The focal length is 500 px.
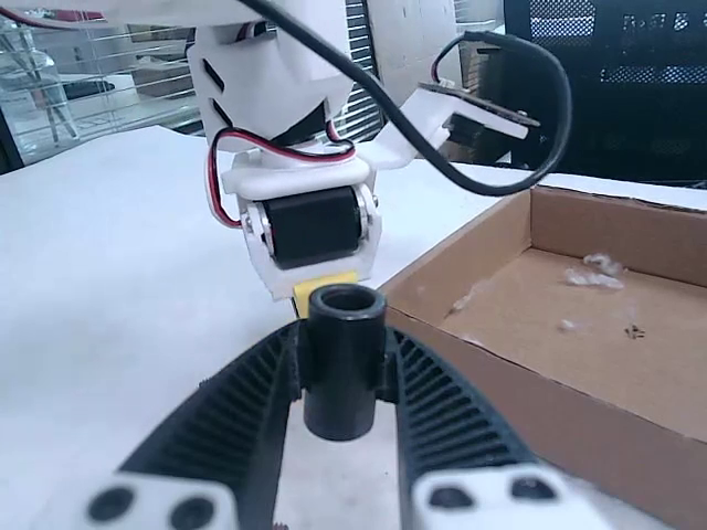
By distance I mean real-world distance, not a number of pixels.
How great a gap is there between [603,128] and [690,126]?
100mm

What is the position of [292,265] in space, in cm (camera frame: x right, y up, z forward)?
(-2.7, 0.0, 18.9)

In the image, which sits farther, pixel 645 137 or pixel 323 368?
pixel 645 137

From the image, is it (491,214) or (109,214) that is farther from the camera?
(109,214)

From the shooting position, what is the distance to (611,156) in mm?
685

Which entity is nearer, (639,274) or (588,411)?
(588,411)

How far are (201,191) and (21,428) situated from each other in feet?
0.967

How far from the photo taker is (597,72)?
0.640m

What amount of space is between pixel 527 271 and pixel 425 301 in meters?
0.091

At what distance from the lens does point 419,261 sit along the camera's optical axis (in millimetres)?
235

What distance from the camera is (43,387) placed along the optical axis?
24.4 centimetres

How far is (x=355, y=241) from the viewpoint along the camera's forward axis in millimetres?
193

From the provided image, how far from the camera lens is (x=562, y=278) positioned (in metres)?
0.287

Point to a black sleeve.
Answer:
[344, 310]

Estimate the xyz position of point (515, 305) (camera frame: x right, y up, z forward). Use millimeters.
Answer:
(83, -22, 269)

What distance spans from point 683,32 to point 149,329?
657 mm

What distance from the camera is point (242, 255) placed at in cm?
35.2

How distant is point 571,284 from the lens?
0.282m
